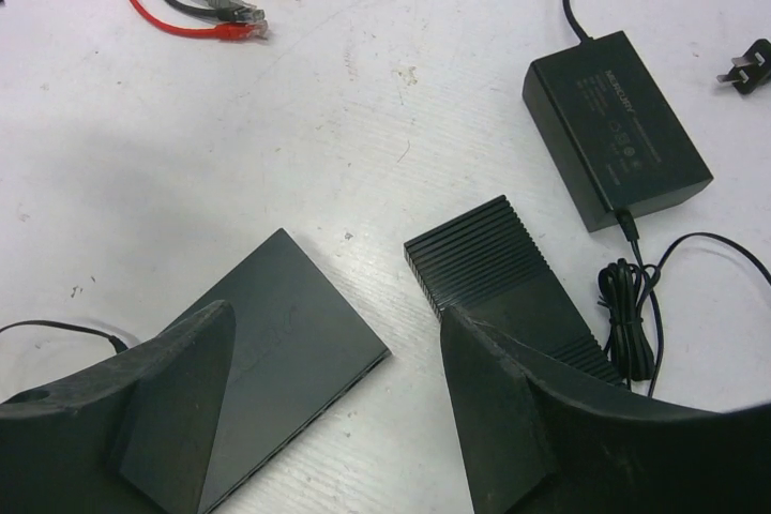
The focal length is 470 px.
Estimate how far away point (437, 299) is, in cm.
25.6
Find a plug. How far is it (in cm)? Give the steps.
Position in the image: (770, 61)
Opposite edges: (751, 46), (767, 81)
Apparent size = √((767 - 751)² + (81 - 46)²) = 38 px
Physical size ≈ 2.3 cm
Distance from the camera = focal length · physical size / apparent size = 470 · 2.3 / 38 = 28.4 cm
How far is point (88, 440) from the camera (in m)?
0.064
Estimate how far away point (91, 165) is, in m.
0.359
